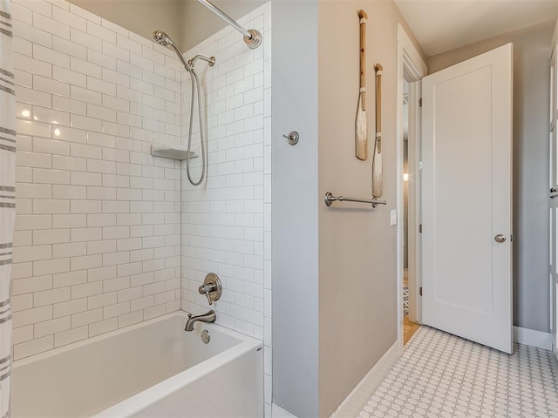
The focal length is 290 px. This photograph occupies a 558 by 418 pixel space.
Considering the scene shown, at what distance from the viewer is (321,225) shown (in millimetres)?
1307

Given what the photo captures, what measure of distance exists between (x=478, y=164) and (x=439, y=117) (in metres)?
0.55

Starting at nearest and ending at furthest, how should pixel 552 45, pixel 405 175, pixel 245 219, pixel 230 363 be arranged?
pixel 230 363, pixel 245 219, pixel 552 45, pixel 405 175

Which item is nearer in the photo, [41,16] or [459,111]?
[41,16]

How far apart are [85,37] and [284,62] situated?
110cm

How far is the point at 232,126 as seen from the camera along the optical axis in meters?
1.70

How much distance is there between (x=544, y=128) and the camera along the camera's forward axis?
2.32 meters

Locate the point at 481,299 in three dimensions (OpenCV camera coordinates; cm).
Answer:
(166, 74, 235)

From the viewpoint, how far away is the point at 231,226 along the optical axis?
1703 millimetres

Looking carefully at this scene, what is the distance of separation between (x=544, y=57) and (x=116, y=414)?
359 cm

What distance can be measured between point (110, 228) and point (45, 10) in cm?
114

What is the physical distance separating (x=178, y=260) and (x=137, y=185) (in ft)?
1.93

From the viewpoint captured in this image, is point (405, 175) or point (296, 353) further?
point (405, 175)

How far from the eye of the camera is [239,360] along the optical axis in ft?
4.59

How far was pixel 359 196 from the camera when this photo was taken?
5.40 ft

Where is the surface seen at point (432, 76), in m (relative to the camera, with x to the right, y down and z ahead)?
(1.42, -1.23, 2.65)

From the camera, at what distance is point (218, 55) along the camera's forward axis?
1.79 meters

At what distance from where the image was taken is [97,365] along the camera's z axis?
1554 mm

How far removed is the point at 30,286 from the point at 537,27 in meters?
3.91

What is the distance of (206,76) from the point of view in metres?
1.88

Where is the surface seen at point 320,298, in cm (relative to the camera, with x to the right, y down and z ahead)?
(19, 40, 130)

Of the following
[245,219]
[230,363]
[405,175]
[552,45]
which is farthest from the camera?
[405,175]

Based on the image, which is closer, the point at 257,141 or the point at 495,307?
the point at 257,141
